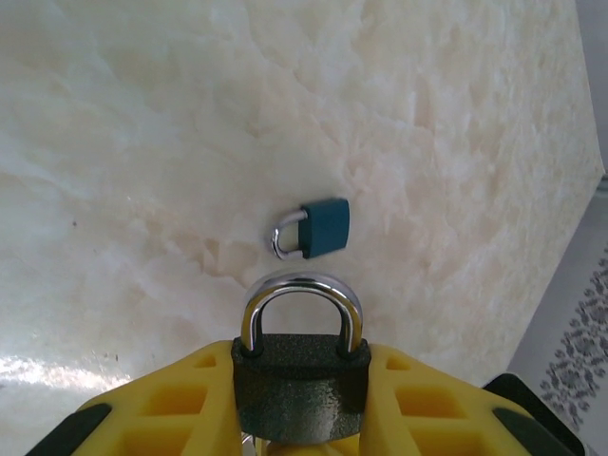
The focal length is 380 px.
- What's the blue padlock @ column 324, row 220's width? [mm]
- 36 millimetres
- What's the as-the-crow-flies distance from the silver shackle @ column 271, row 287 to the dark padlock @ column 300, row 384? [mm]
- 22 millimetres
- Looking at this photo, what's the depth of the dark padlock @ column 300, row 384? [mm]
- 81 millimetres
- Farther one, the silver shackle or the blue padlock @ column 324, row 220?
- The blue padlock
